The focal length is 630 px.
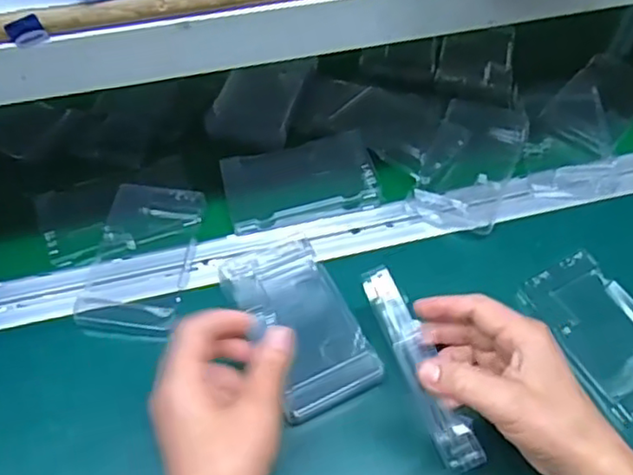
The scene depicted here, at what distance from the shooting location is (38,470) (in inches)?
16.19

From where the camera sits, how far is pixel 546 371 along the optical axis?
0.370 meters

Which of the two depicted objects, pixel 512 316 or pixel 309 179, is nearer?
pixel 512 316

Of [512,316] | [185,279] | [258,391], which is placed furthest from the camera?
[185,279]

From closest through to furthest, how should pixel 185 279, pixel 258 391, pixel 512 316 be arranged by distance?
pixel 258 391 → pixel 512 316 → pixel 185 279

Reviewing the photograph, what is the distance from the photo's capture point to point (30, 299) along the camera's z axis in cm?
49.5

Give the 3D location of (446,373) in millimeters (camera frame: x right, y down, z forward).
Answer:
(74, 77, 360)

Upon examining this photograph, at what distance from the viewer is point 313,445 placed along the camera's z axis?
16.78 inches

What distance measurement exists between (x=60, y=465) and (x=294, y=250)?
0.740ft

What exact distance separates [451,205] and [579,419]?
0.734 feet

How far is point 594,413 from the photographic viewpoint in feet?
1.187

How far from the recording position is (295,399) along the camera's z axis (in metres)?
0.436

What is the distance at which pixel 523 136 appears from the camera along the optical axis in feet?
1.859

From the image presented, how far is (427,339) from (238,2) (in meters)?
0.255

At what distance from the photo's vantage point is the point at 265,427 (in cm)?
34.6

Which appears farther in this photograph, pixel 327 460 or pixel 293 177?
pixel 293 177

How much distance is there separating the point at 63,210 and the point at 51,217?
0.45 inches

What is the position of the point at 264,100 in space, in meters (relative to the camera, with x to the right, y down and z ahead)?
(-0.048, -0.128, 0.590)

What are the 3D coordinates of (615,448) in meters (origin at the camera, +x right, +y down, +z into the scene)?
(0.165, 0.117, 0.351)

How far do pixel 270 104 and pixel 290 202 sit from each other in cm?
10.7

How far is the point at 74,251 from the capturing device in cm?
50.5

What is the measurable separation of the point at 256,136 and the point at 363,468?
0.303 meters
